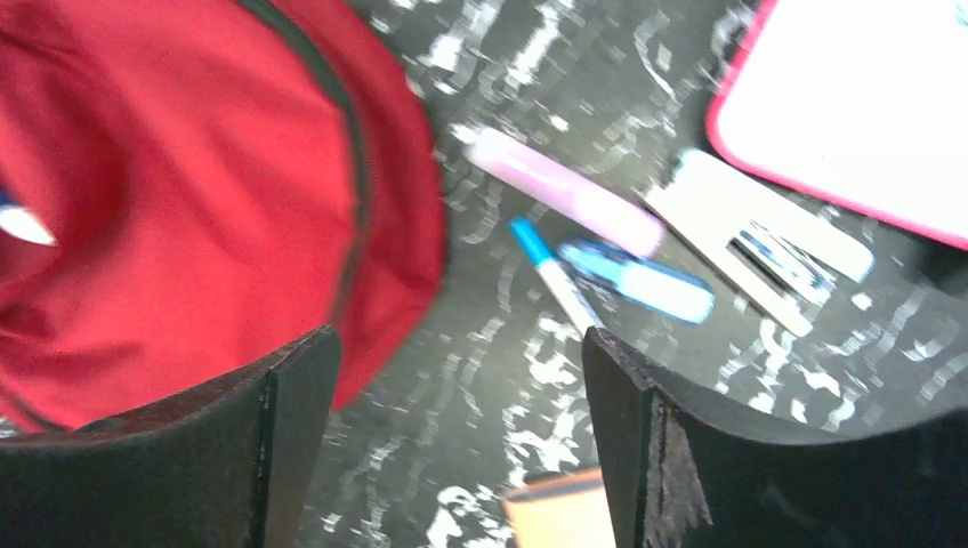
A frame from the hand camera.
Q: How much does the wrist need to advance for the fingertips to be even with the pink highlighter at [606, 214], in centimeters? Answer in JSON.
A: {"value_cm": 11.5}
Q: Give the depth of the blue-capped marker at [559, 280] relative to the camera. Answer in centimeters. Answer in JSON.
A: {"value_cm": 28.7}
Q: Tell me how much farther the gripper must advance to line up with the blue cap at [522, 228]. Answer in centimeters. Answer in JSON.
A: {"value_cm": 12.5}
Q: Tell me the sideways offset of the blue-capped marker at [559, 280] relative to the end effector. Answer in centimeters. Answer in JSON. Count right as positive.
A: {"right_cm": 5.3}
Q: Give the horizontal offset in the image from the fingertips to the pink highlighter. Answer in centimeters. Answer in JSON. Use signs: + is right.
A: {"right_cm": 7.5}
